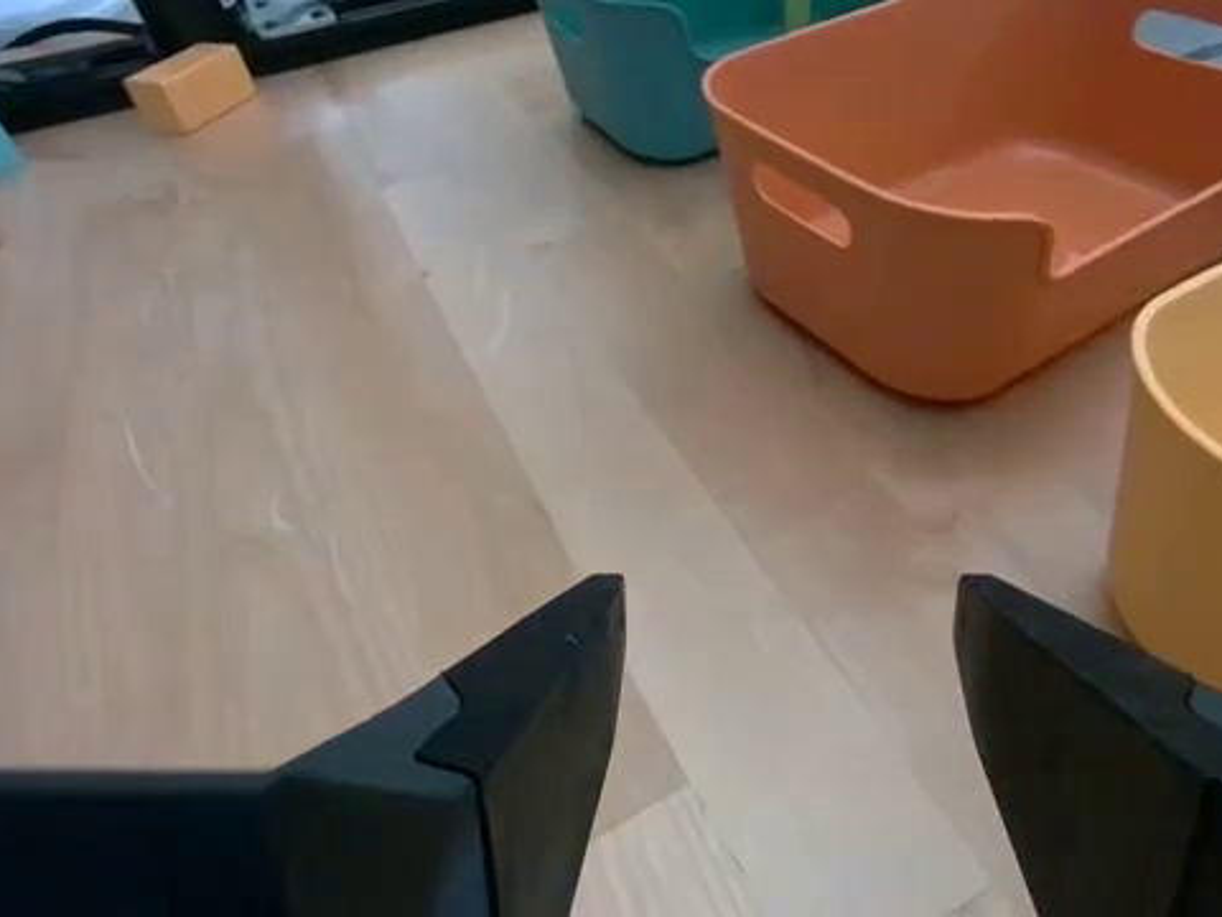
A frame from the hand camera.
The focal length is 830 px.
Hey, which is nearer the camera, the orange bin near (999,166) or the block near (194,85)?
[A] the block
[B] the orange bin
[B]
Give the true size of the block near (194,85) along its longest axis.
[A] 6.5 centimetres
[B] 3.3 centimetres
[A]
